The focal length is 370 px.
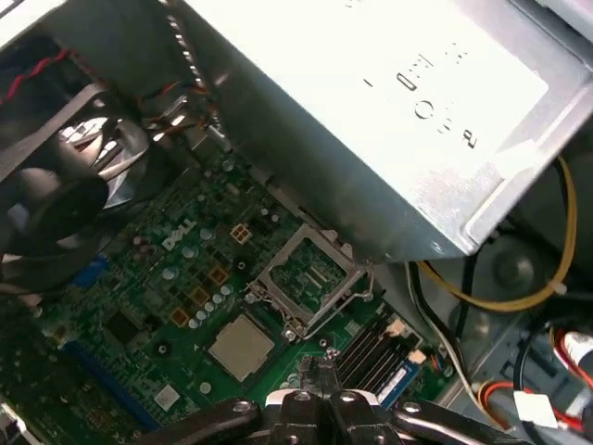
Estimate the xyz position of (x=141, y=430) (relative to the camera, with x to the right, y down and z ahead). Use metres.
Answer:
(-0.094, 0.123, 0.221)

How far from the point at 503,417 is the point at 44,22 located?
0.29m

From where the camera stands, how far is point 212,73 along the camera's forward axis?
16.5cm

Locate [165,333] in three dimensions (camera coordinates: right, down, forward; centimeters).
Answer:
(-8.6, 7.0, 24.2)

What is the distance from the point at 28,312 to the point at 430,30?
26.7 cm

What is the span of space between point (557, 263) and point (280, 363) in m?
0.21

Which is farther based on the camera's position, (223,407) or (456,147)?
(456,147)

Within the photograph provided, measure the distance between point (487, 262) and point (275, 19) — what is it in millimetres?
228

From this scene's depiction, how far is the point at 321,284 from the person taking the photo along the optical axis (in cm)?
25.0

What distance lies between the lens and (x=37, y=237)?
0.15 m

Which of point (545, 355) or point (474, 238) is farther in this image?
point (545, 355)

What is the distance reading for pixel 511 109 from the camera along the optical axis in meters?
0.12

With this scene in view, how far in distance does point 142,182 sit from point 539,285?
0.28m

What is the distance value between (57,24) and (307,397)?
0.14m

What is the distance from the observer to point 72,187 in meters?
0.14

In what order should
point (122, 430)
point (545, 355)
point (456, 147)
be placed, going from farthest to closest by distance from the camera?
point (545, 355) > point (122, 430) > point (456, 147)

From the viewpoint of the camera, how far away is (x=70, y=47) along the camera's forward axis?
12.5 centimetres

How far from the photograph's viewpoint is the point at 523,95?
11.9 cm

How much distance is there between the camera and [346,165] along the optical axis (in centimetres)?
12.9

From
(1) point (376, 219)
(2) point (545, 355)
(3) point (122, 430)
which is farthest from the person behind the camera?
(2) point (545, 355)

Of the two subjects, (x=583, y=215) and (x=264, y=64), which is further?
(x=583, y=215)

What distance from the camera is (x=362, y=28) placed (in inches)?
4.75

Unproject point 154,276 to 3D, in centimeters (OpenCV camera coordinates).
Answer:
(-9.5, 3.3, 24.7)
